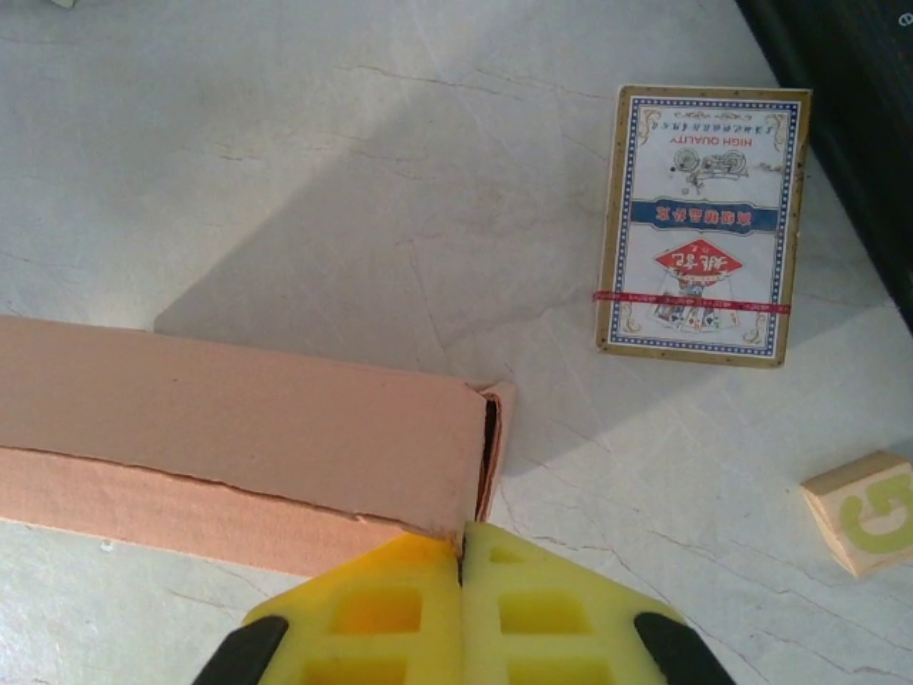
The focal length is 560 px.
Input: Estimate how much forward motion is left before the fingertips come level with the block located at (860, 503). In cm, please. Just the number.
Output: 7.0
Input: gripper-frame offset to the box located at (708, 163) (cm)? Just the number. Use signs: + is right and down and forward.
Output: 8.0, -4.6, 11.7
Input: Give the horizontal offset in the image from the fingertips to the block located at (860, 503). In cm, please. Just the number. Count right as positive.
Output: 13.0
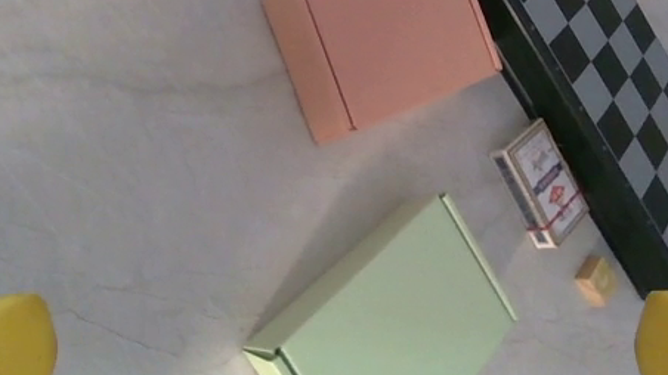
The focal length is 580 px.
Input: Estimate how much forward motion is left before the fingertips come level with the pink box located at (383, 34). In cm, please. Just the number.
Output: 28.8
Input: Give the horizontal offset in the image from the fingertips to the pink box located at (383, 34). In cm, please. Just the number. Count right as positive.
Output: 2.8
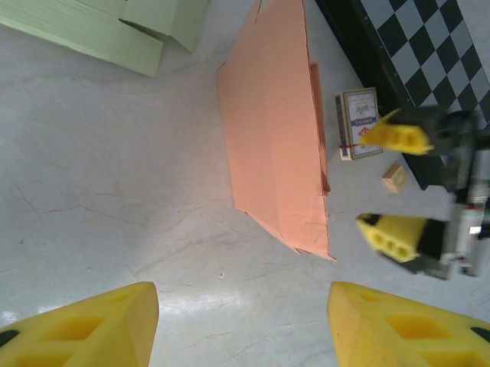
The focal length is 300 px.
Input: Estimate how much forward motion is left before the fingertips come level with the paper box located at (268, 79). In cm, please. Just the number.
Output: 14.4
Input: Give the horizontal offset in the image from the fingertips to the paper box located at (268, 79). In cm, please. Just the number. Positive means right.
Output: 1.8
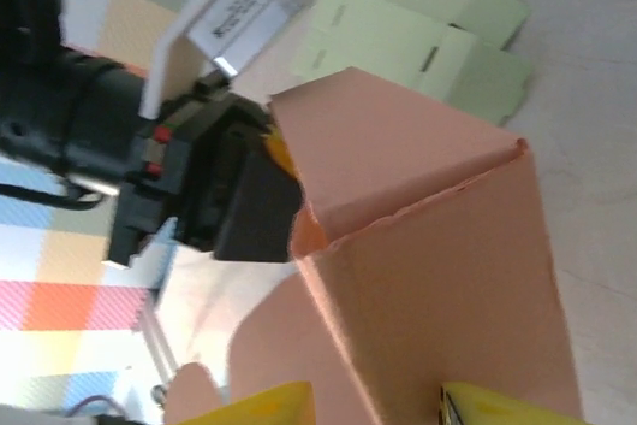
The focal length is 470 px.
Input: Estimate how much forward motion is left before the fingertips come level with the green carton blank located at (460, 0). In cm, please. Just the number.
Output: 32.3
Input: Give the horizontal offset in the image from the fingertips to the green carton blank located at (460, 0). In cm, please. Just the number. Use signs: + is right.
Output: 6.6
